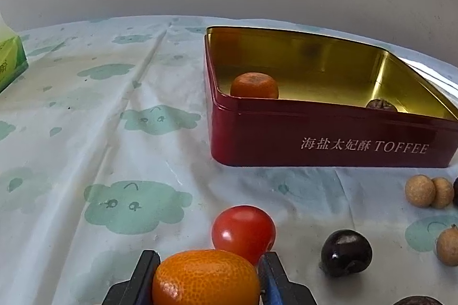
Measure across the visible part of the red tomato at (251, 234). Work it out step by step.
True size ≈ 3.0 cm
Opposite edges: (215, 219), (272, 243)
Size in pixels = √((272 − 215)² + (243 − 219)²) = 62 px
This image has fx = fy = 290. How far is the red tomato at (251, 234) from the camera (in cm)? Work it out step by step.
Distance = focal length × true size ÷ size in pixels = 290 × 3.0 ÷ 62 = 14.0 cm
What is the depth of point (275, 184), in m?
0.190
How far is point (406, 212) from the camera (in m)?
0.175
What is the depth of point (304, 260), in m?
0.149
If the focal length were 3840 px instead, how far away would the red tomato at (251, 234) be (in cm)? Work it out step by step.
Distance = focal length × true size ÷ size in pixels = 3840 × 3.0 ÷ 62 = 185.8 cm
